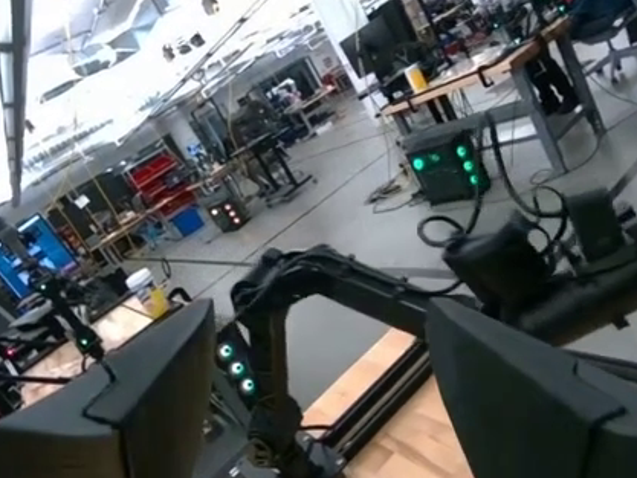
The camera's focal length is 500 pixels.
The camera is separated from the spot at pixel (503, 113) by 354.2 cm.
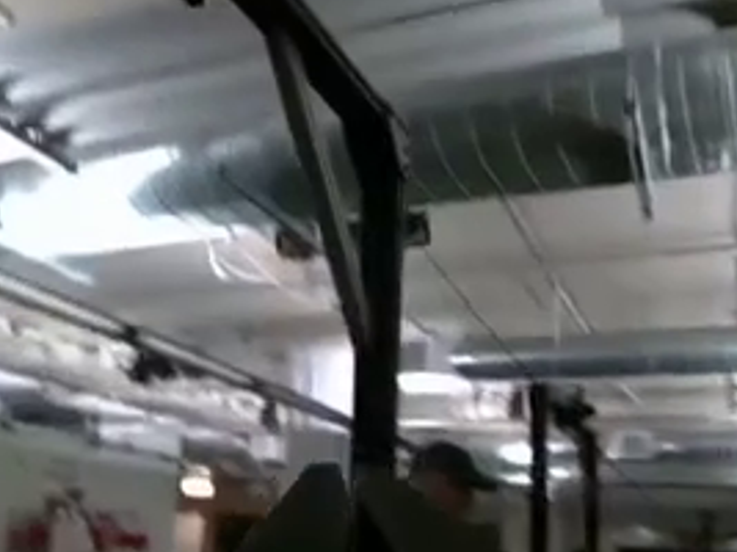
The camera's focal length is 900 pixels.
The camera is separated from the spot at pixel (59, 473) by 482.0 cm.
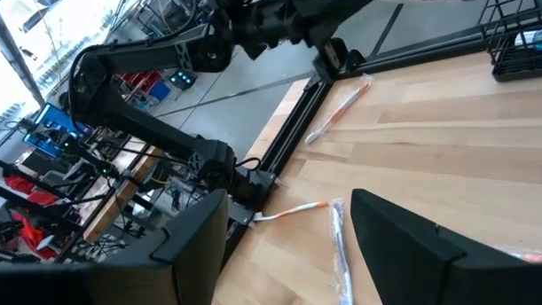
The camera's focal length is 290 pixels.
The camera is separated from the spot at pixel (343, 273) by 39.6 cm.
